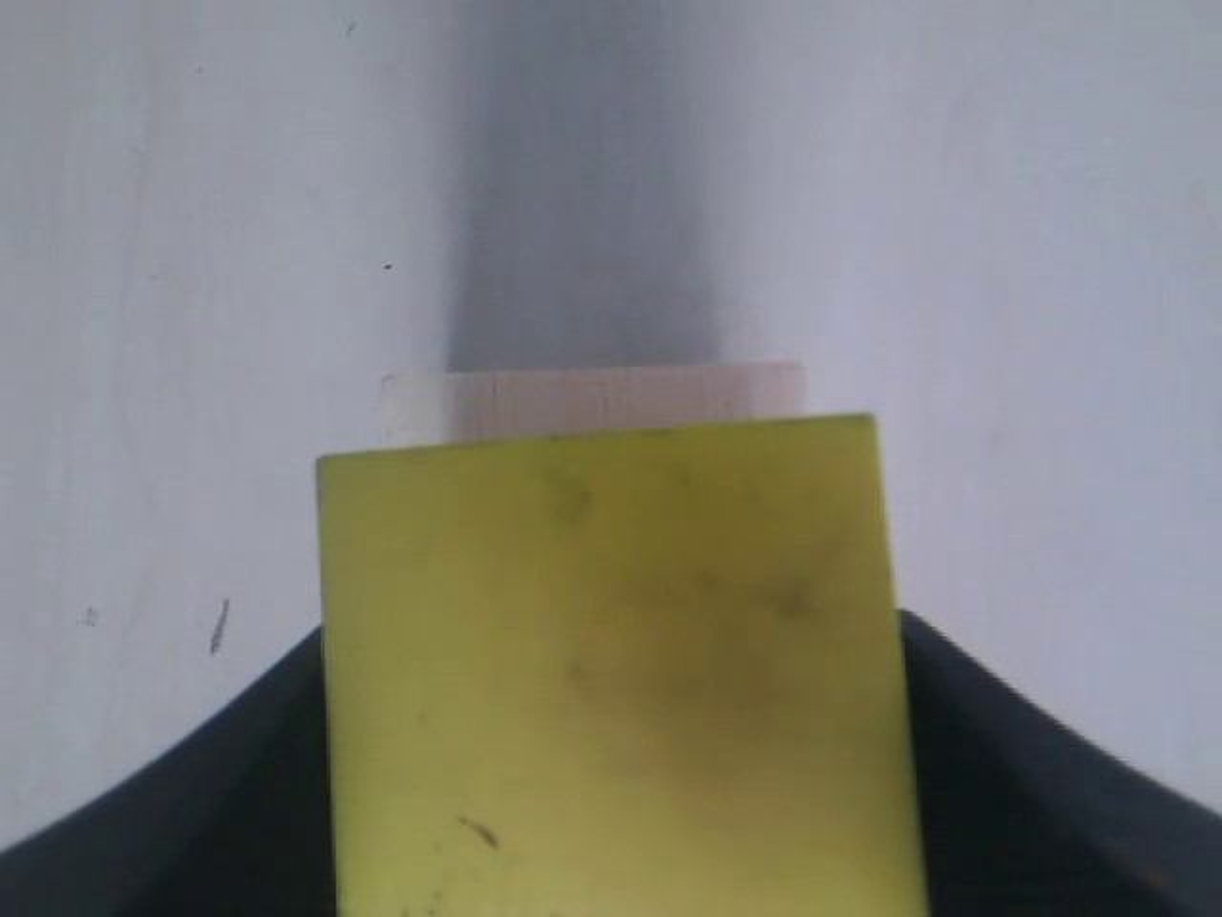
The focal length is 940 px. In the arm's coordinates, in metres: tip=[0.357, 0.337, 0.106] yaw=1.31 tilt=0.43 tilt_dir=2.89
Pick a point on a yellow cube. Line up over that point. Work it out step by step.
Yellow cube: pixel (611, 669)
Spot straight below the gripper: (620, 685)
Gap right in the picture: about -0.002 m
Gap up in the picture: about 0.006 m
Picture right, in the arm's axes = (cos(yaw), sin(yaw)) = (cos(1.31), sin(1.31)) = (0.258, 0.966)
Picture up, in the arm's axes = (-sin(yaw), cos(yaw)) = (-0.966, 0.258)
Move = gap right * picture right + gap up * picture up = -0.002 * (0.258, 0.966) + 0.006 * (-0.966, 0.258) = (-0.006, 0.000) m
Goal = tip + move = (0.357, 0.337) + (-0.006, 0.000) = (0.351, 0.337) m
Distance to move = sqrt((-0.006)^2 + 0.000^2) = 0.006 m
Lined up to begin with (within 0.02 m)? 0.006 < 0.02, so yes
